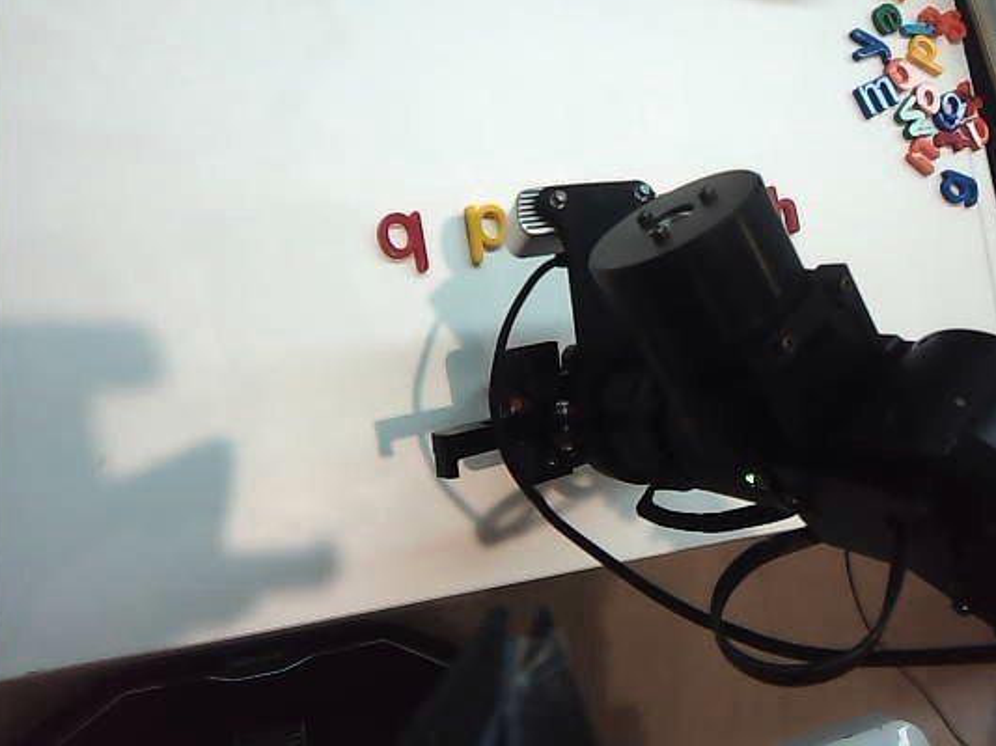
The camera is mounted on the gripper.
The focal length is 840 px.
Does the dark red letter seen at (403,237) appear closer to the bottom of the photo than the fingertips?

No

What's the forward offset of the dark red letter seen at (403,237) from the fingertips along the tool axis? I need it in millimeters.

About 337 millimeters

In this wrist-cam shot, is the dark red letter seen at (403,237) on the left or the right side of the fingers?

Left

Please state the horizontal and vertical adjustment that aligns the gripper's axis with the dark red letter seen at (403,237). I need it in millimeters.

96 millimeters left, 106 millimeters down

